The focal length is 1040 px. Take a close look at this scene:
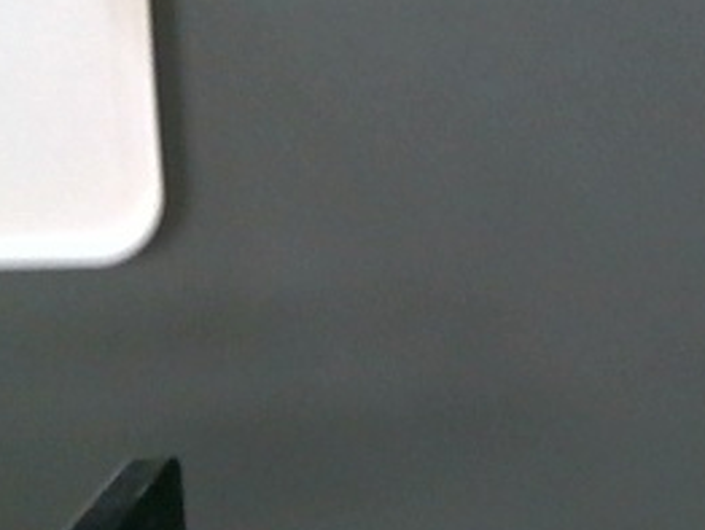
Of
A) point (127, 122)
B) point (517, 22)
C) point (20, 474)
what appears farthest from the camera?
point (20, 474)

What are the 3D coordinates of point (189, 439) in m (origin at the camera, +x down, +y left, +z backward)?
(0.081, 0.074, -0.532)

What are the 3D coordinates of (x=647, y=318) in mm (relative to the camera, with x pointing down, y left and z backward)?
(26, -139, -485)

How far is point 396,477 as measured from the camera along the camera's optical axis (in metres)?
0.52

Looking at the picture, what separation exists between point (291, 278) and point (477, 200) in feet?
0.31

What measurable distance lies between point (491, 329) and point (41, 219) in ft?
0.71

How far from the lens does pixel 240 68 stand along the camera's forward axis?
0.49m

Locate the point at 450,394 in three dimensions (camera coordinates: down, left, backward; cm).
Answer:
(6.1, -4.8, -50.8)

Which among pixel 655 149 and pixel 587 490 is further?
pixel 587 490

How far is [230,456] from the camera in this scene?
531mm

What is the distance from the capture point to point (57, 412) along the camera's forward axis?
539mm

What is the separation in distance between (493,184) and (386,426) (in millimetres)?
128

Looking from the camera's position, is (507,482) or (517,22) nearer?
(517,22)

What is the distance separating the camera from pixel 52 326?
53.0 centimetres

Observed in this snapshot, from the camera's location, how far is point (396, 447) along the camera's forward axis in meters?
0.52

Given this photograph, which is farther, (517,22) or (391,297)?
(391,297)

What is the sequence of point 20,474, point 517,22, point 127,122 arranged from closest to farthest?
point 517,22, point 127,122, point 20,474

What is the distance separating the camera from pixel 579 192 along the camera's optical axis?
0.48 m

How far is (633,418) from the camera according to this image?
497mm

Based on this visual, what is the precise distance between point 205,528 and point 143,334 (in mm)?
100

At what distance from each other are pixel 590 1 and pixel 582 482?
0.23m

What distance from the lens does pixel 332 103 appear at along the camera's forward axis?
0.48 m

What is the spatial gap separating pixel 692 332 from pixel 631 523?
0.10 meters
